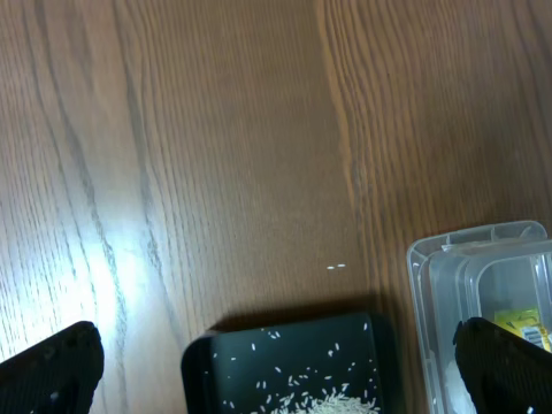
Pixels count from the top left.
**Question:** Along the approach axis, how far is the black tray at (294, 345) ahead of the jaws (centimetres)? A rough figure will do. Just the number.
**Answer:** 20

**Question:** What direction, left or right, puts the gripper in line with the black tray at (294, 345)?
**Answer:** right

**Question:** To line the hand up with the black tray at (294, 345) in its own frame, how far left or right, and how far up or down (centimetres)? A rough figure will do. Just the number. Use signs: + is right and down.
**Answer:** (2, 21)

